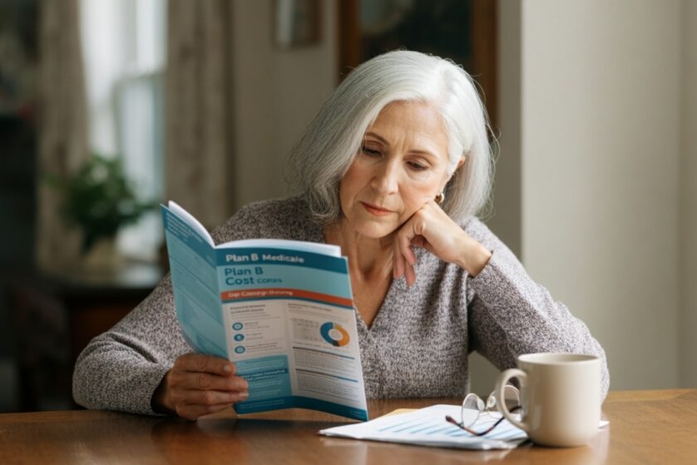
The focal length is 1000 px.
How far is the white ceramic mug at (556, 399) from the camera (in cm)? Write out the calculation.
Edge pixels: (495, 397), (604, 397)
True span ≈ 12.6 cm
Apparent span = 604 − 495 = 109 px
Distance from the camera = focal length × true span / apparent span = 1000 × 12.6 / 109 = 115.6 cm
